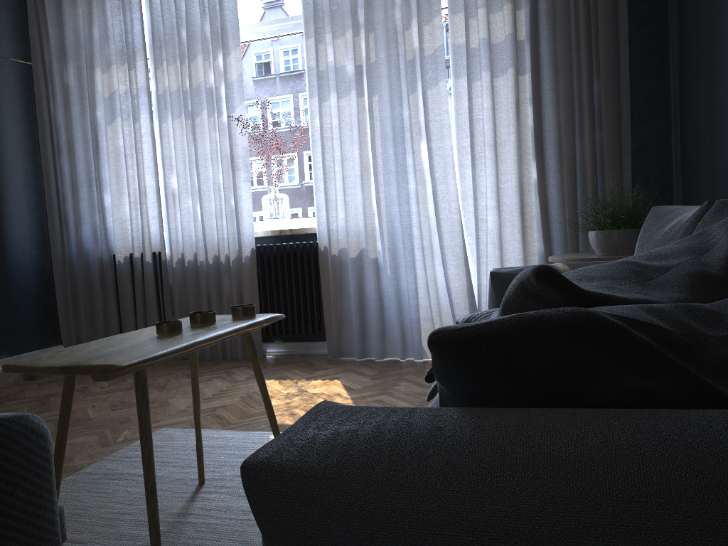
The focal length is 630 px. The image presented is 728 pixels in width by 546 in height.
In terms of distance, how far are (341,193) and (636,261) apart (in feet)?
9.76

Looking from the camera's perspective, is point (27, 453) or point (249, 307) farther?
point (249, 307)

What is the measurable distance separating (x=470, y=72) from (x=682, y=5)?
108 centimetres

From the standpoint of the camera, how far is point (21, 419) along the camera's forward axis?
767 millimetres

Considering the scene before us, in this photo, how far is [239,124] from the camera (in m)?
4.01

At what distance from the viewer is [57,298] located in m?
4.53

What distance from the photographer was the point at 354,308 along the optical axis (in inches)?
152

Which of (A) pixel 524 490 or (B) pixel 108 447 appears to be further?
(B) pixel 108 447

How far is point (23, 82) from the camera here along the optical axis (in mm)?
4598

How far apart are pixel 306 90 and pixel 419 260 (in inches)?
58.3

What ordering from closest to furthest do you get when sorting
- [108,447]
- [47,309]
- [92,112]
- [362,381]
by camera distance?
[108,447] → [362,381] → [92,112] → [47,309]

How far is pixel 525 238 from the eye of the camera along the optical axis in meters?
3.54

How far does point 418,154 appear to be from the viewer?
363cm

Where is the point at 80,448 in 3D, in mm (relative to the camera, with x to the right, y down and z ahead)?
(-1110, 650, 2470)

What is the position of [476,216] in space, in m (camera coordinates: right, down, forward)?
(0.64, -0.38, 3.59)

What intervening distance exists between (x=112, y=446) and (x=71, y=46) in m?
3.09

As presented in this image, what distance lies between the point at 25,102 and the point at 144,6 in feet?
3.66

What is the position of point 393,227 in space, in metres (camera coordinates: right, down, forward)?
(0.18, -0.33, 3.76)

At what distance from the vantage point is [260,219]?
176 inches

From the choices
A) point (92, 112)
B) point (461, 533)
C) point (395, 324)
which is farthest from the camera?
point (92, 112)

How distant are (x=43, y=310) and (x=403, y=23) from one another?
329 cm

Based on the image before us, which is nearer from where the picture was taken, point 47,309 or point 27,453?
point 27,453

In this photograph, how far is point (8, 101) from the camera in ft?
14.6
